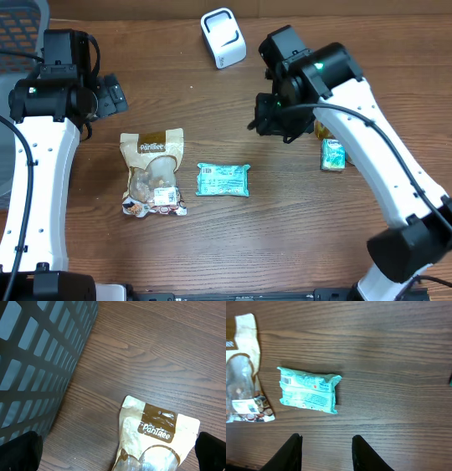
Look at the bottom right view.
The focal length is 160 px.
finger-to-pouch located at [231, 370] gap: 31.8 cm
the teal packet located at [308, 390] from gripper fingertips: 20.6 cm
